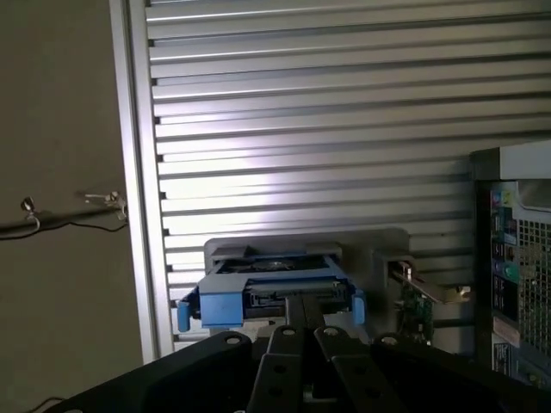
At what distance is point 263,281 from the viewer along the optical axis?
0.794 ft

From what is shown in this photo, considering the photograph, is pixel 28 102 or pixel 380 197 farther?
pixel 28 102

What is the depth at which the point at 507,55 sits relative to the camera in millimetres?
348

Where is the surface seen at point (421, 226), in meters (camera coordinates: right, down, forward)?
(0.158, 0.018, 0.364)

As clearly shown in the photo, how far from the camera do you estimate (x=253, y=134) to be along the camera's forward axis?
14.15 inches

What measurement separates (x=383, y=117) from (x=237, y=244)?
8.08 inches

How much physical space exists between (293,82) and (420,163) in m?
0.160

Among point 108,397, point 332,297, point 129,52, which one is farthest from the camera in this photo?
point 129,52

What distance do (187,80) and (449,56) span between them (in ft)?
0.907

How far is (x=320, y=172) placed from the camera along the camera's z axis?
0.362 metres

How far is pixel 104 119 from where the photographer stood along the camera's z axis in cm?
122.9

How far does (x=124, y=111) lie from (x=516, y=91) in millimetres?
415

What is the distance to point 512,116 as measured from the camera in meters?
0.352

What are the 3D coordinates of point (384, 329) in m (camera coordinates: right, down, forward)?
(0.117, 0.127, 0.360)

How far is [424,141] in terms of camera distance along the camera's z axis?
357mm

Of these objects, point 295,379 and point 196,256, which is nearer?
point 295,379

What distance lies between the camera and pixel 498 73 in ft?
1.146
